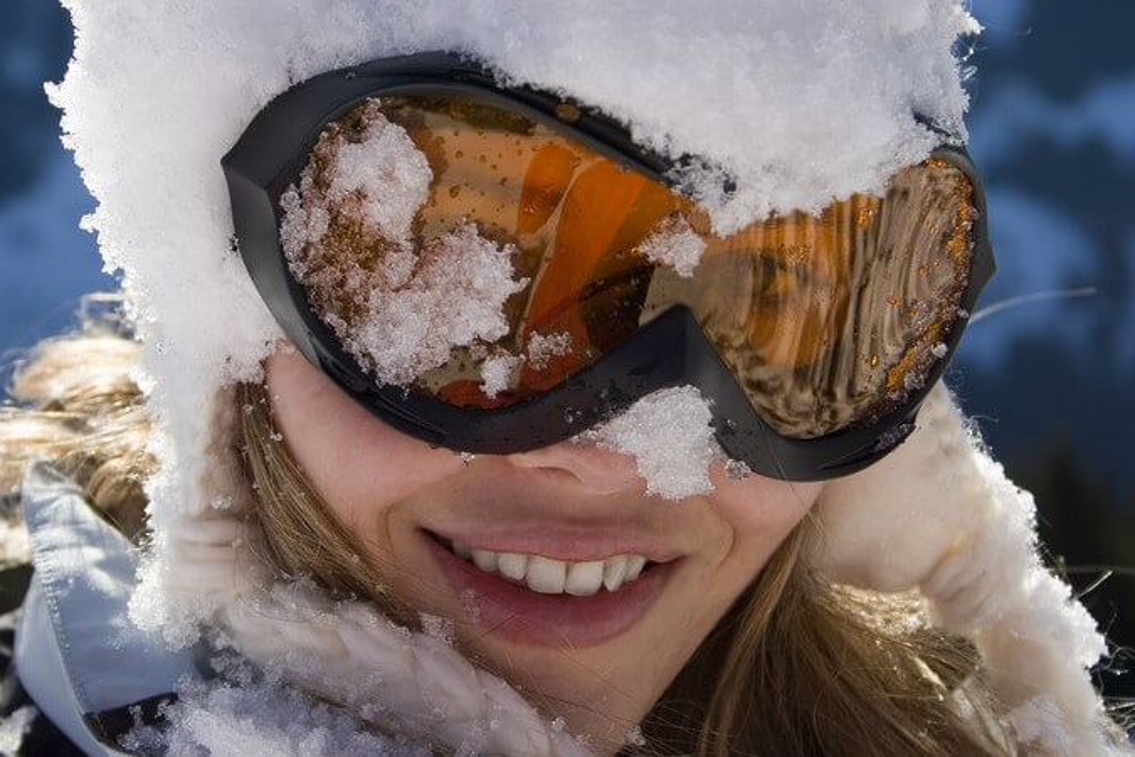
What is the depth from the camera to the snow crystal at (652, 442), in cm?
25.9
